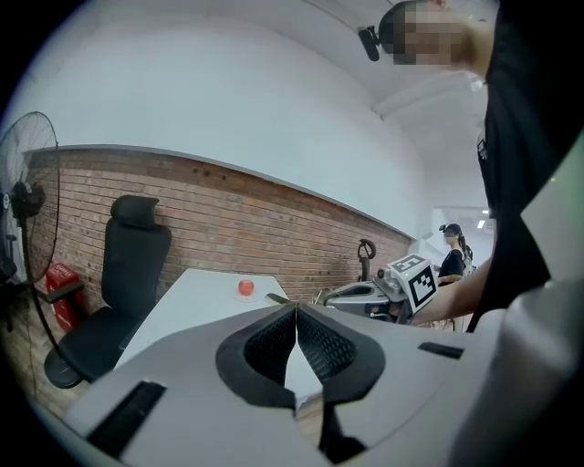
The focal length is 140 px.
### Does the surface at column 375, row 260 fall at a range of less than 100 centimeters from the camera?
no

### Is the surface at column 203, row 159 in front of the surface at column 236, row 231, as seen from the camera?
yes

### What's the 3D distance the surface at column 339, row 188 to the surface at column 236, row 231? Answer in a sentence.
The surface at column 236, row 231 lies at a distance from the surface at column 339, row 188 of about 86.6 centimeters.

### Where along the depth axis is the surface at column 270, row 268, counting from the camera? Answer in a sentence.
The camera is separated from the surface at column 270, row 268 by 102.8 centimeters.

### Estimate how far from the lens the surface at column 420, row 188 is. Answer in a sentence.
The image puts the surface at column 420, row 188 at a depth of 195.5 centimeters.

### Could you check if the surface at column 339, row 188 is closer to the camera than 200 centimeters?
yes

